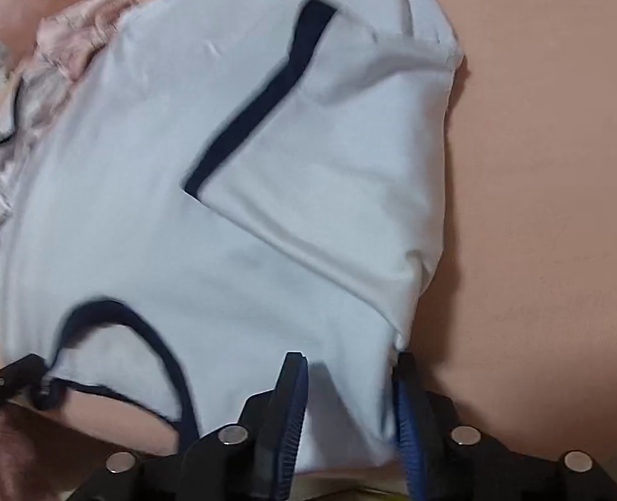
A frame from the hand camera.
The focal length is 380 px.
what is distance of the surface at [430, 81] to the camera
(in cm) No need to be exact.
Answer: Around 14 centimeters.
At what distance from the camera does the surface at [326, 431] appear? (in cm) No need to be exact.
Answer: About 12 centimeters.
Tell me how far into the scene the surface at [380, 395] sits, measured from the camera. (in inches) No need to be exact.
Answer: Somewhere near 4 inches.
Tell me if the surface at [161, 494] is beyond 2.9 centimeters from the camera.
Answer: Yep
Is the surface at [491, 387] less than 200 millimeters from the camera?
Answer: Yep
